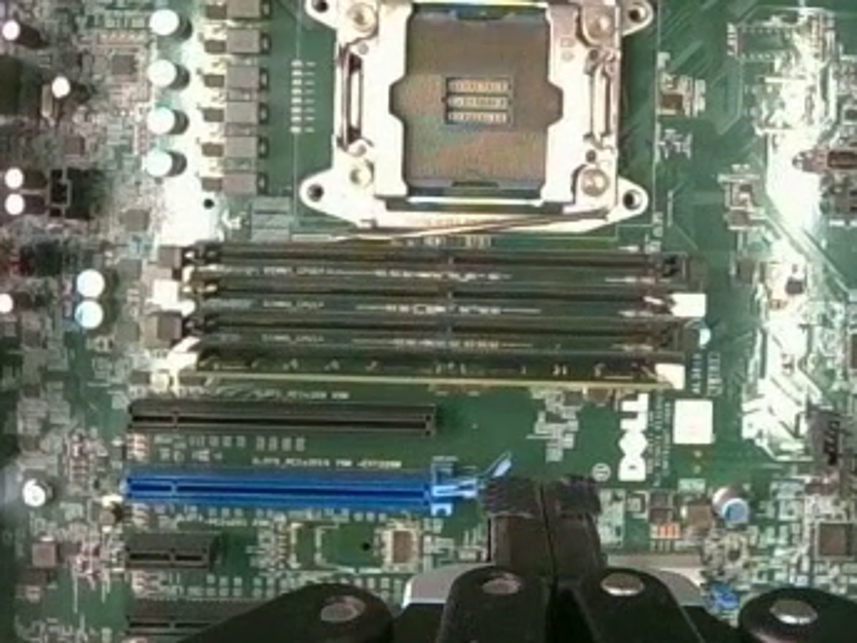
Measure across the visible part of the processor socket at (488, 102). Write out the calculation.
True size ≈ 8.4 cm
Edge pixels: (334, 98), (618, 106)
Size in pixels = sqrt((618 - 334)^2 + (106 - 98)^2) = 284 px
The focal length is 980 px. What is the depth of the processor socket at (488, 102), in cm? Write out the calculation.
Distance from the camera = focal length * true size / size in pixels = 980 * 8.4 / 284 = 29.0 cm
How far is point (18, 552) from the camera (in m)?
0.295
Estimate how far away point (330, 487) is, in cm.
28.7
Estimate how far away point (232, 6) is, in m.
0.286
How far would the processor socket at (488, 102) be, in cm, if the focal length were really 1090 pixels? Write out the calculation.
Distance from the camera = focal length * true size / size in pixels = 1090 * 8.4 / 284 = 32.2 cm
